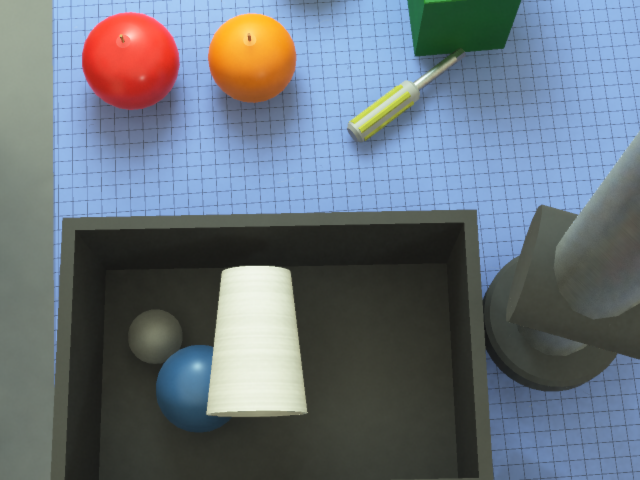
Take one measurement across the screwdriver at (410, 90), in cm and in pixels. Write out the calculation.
Real span: about 12.4 cm
Edges: (351, 135), (463, 51)
Apparent span = sqrt((463 - 351)^2 + (135 - 51)^2) = 140 px
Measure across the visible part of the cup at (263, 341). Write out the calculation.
Real span: about 6.0 cm
Edges: (214, 341), (298, 341)
Apparent span = 298 - 214 = 84 px
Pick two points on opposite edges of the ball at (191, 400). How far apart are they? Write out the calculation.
Real span: about 6.3 cm
Edges: (179, 350), (200, 432)
Apparent span = sqrt((200 - 179)^2 + (432 - 350)^2) = 85 px
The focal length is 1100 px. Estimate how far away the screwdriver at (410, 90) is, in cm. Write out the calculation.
Depth = focal length * real span / apparent span = 1100 * 12.4 / 140 = 97.4 cm
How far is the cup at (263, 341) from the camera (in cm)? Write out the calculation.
Depth = focal length * real span / apparent span = 1100 * 6.0 / 84 = 78.6 cm
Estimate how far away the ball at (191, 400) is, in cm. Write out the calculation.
Depth = focal length * real span / apparent span = 1100 * 6.3 / 85 = 81.5 cm
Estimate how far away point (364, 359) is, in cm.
88.5
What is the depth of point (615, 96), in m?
0.95
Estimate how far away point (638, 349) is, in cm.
73.0
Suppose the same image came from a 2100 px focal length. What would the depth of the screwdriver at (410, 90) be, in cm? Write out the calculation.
Depth = focal length * real span / apparent span = 2100 * 12.4 / 140 = 186.0 cm
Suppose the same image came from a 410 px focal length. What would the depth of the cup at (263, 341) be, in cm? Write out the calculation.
Depth = focal length * real span / apparent span = 410 * 6.0 / 84 = 29.3 cm
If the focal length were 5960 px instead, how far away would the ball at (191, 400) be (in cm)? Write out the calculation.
Depth = focal length * real span / apparent span = 5960 * 6.3 / 85 = 441.7 cm
